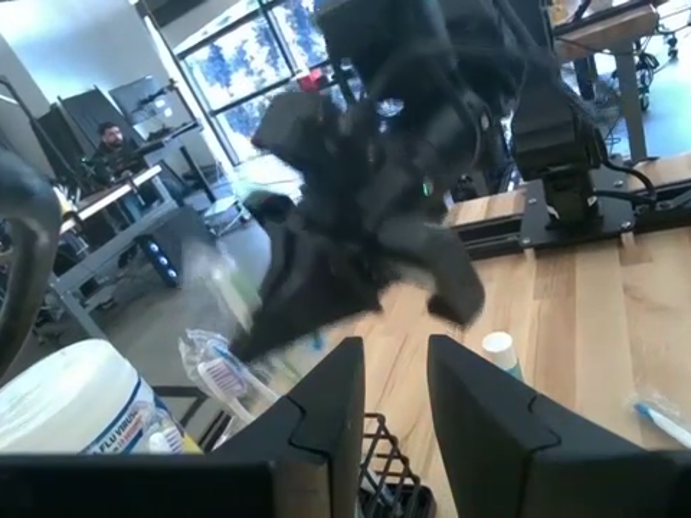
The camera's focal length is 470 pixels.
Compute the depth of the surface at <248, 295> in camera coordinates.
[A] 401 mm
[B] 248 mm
B
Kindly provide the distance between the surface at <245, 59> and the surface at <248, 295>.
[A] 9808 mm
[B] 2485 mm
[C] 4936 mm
C
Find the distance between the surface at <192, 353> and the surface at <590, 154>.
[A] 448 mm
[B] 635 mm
A
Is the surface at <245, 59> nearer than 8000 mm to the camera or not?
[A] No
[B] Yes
B
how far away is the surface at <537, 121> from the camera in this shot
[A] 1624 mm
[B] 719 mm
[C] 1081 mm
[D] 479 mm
D
